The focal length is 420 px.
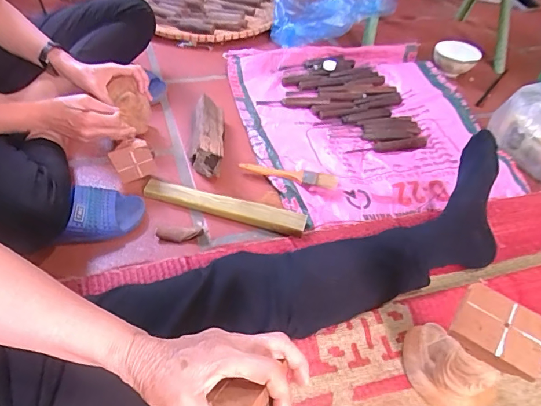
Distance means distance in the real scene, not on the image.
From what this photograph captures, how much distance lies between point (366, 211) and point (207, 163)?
291 mm

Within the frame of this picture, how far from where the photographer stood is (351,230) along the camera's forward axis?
27.45 inches

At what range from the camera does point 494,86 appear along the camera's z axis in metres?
1.10

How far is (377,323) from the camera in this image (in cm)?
58.3

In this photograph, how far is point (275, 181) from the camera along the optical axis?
75.6 centimetres

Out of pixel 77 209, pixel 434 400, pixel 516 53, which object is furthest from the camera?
pixel 516 53

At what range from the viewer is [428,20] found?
1313mm

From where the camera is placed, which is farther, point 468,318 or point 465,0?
point 465,0

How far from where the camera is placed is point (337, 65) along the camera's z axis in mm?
1047

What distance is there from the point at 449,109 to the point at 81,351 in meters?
0.86

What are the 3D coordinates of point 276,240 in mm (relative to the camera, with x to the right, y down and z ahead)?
(7, 61, 677)

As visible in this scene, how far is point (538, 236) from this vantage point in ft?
2.38

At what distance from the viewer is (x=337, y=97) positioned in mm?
963

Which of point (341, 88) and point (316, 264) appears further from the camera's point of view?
point (341, 88)

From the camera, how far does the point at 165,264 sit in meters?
0.62

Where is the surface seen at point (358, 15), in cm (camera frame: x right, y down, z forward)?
(20.2, -44.3, 104.1)

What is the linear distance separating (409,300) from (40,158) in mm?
574

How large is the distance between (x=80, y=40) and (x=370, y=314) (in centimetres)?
76.7

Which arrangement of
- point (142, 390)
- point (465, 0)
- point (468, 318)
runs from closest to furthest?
point (142, 390), point (468, 318), point (465, 0)

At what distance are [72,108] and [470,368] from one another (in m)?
0.64

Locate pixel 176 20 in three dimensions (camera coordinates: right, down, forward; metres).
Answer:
(-0.259, -0.490, 1.130)

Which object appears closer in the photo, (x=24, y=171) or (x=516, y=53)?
(x=24, y=171)

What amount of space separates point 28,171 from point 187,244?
254 millimetres
